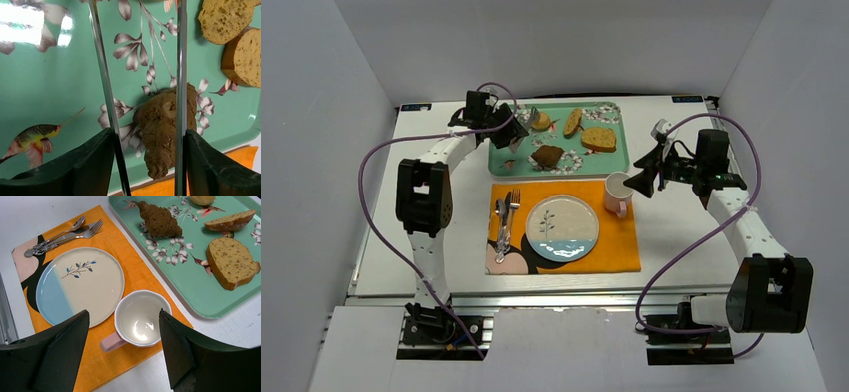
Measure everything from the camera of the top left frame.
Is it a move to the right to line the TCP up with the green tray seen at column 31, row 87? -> No
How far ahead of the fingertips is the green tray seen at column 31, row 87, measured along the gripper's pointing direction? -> 4.5 cm
